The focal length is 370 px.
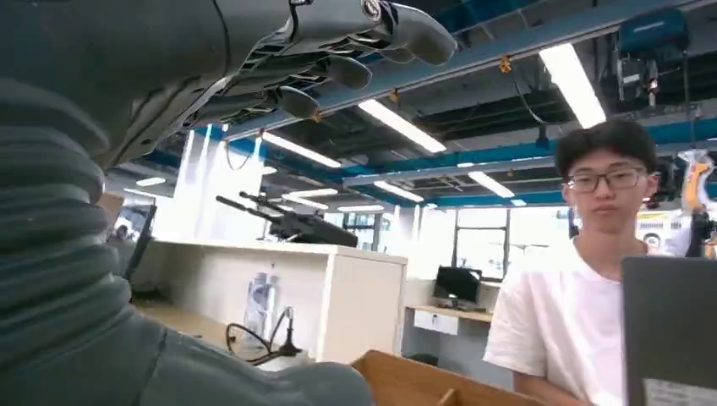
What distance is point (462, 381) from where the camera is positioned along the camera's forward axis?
306mm

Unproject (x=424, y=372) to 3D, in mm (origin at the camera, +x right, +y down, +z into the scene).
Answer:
(60, 148, 324)

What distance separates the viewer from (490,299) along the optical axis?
9.606ft

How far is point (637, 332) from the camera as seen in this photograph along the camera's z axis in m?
0.294

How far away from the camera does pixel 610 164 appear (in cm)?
65.6

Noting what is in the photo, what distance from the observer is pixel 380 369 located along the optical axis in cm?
34.7

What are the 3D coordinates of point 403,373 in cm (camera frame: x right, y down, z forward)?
(4.3, 15.3, 33.3)

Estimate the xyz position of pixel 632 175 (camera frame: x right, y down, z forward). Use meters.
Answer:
(0.495, -0.054, 0.653)

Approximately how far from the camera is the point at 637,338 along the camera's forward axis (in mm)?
294

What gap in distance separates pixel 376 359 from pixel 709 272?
0.275m

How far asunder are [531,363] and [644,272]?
56.2 centimetres

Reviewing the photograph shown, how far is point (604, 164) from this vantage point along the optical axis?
65.9cm

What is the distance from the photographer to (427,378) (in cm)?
32.1

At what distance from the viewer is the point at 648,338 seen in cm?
29.0
